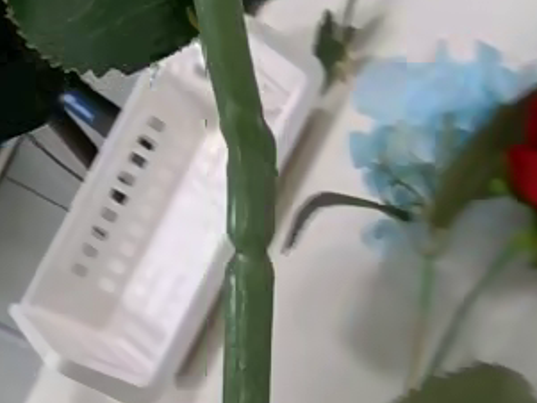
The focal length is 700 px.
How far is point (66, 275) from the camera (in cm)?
83.8
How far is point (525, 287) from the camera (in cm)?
38.5
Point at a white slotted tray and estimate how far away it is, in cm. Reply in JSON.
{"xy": [138, 259], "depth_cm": 86.6}
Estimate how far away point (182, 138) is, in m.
0.868
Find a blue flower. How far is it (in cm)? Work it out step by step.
Location: (418, 122)
Endpoints: (375, 62), (465, 142)
Apparent size = √((465 − 375)² + (142 − 62)²) = 120 px
Real size ≈ 6.5 cm
Distance from the camera = focal length × real size ÷ apparent size = 700 × 6.5 ÷ 120 = 37.9 cm
